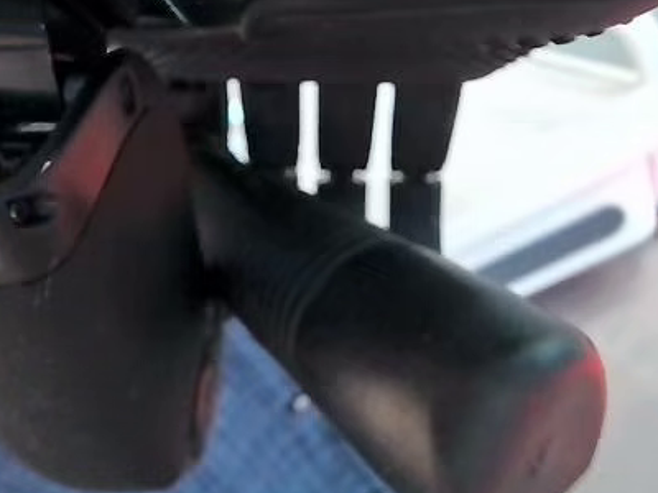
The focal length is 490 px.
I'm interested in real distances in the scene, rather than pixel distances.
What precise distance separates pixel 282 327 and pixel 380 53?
0.150ft

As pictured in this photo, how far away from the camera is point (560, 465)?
0.07m

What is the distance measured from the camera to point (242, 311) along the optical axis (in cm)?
8.9

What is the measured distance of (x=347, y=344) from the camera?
70mm

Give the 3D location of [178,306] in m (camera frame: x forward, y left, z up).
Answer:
(0.081, 0.025, -0.010)

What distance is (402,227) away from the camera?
0.14 m

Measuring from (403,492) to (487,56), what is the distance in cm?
6.5

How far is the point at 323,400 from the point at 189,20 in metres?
0.06

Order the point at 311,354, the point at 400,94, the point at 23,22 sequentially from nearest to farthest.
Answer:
the point at 23,22 → the point at 311,354 → the point at 400,94

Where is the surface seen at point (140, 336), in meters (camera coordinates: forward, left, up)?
(0.074, 0.029, -0.014)

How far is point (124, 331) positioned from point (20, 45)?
40 millimetres

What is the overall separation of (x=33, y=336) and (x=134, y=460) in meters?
0.03

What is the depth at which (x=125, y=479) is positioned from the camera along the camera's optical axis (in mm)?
80

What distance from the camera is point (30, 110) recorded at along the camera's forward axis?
58 mm

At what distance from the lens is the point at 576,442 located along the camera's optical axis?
6.8 centimetres

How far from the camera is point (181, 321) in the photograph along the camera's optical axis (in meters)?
0.08

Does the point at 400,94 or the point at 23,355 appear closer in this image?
the point at 23,355

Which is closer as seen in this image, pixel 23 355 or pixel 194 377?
pixel 23 355

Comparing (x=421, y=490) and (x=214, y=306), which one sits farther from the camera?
(x=214, y=306)

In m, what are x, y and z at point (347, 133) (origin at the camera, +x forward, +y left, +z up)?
(0.125, -0.005, 0.028)

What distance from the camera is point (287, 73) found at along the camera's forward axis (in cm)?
8.5

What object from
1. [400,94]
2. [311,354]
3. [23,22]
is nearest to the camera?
[23,22]
